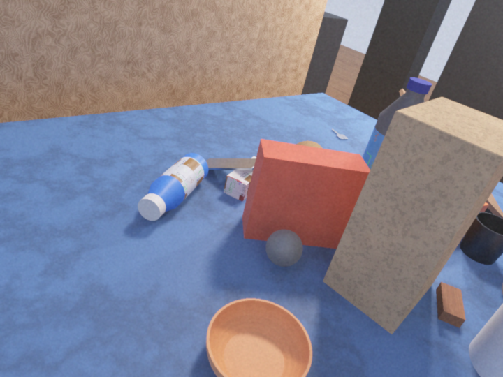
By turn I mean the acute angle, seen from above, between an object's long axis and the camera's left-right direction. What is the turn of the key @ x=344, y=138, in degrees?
66
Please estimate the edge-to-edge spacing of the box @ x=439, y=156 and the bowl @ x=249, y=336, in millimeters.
89
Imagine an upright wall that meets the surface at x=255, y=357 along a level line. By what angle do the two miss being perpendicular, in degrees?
0
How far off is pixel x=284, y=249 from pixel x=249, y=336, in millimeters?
103
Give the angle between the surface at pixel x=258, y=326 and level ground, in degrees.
32
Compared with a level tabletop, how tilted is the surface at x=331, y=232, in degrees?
90
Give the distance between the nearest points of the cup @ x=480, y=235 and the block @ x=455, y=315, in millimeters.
101
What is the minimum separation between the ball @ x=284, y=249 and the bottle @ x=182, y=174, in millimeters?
121
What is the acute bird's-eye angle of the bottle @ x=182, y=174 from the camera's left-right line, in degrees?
72
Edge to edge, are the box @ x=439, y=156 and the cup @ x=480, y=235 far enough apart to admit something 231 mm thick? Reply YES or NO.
NO
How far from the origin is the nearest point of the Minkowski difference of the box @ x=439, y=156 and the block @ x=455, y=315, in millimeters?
6
